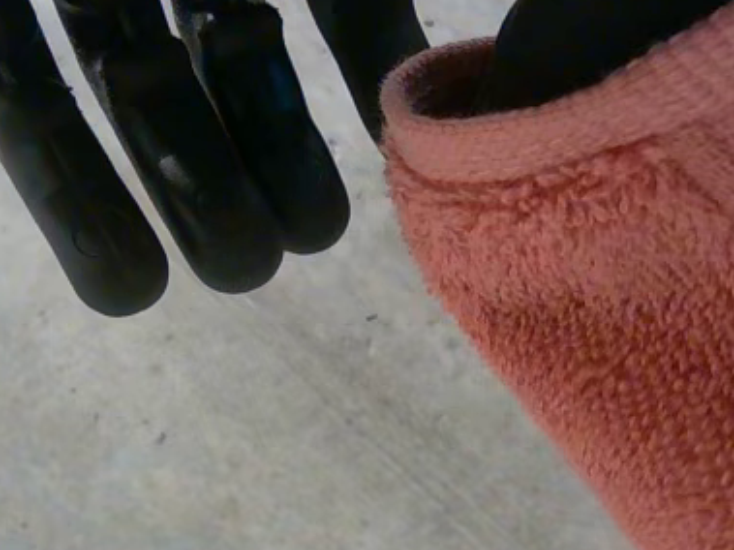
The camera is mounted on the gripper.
1. How much distance separates the camera from pixel 72,403?
A: 64.8cm
B: 31.5cm
A: 64.8cm
2. is the camera less than 30cm away from pixel 150,527
A: No
B: Yes
A: No
3. Estimate, in the real 3D scene, the distance from pixel 150,527 to pixel 306,516.
A: 13.4cm
B: 34.4cm
C: 21.4cm
D: 55.1cm
A: 13.4cm
4. Guess how far pixel 30,246 is from the lens.
A: 147.8cm
B: 68.5cm
B: 68.5cm
